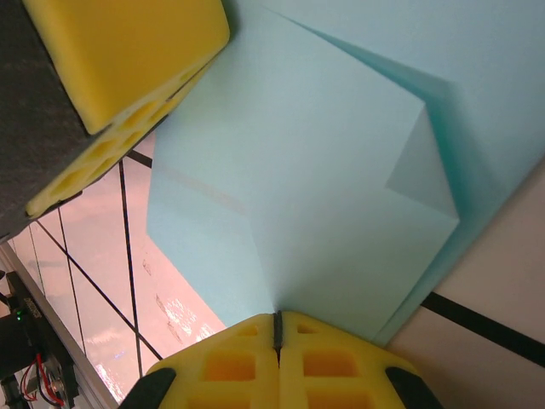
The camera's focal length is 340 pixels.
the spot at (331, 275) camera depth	7.9 cm
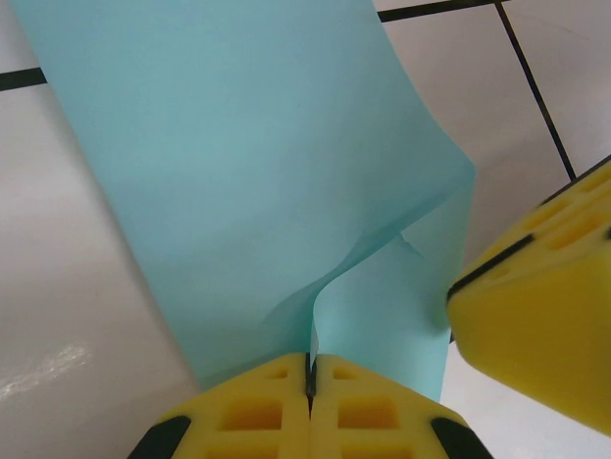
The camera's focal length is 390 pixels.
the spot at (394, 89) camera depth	12.3 cm
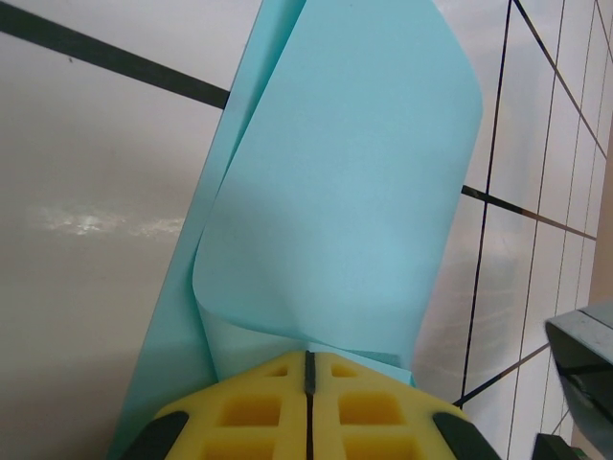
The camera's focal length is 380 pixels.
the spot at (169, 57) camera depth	6.7 cm
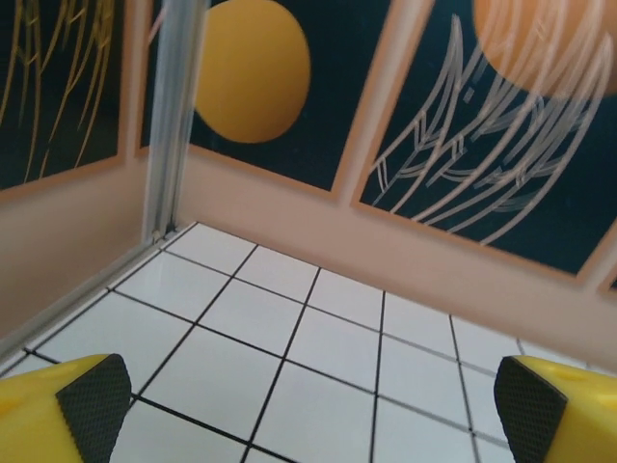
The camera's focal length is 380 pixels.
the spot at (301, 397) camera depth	35.4 cm
